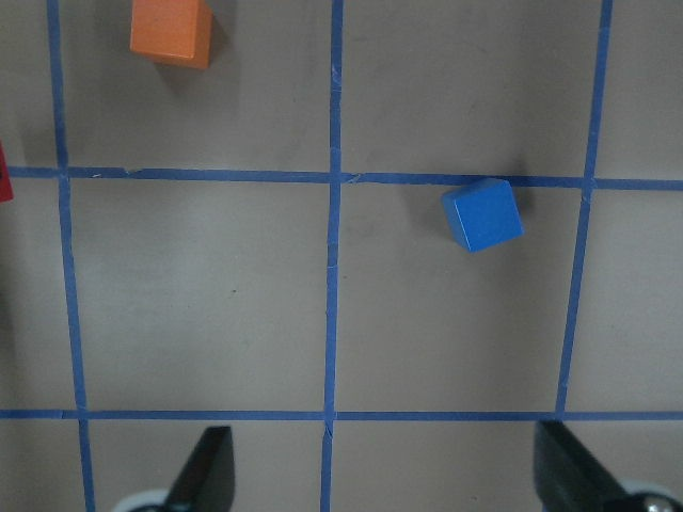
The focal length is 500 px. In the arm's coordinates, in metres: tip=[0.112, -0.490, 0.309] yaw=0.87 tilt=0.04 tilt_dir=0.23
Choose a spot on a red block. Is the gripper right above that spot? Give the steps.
Red block: pixel (5, 187)
Spot straight below the gripper: (346, 272)
Offset right in the picture: about -0.278 m
Offset up in the picture: about 0.087 m
Picture right, in the arm's axes = (cos(yaw), sin(yaw)) = (cos(0.87), sin(0.87)) = (0.645, 0.764)
Picture up, in the arm's axes = (-sin(yaw), cos(yaw)) = (-0.764, 0.645)
Move = offset right * picture right + offset up * picture up = -0.278 * (0.645, 0.764) + 0.087 * (-0.764, 0.645) = (-0.246, -0.156) m
Goal = tip + move = (0.112, -0.490) + (-0.246, -0.156) = (-0.134, -0.646) m
Length of the move = sqrt((-0.246)^2 + (-0.156)^2) = 0.291 m
Lined up (within 0.02 m)? 0.291 >= 0.02, so no
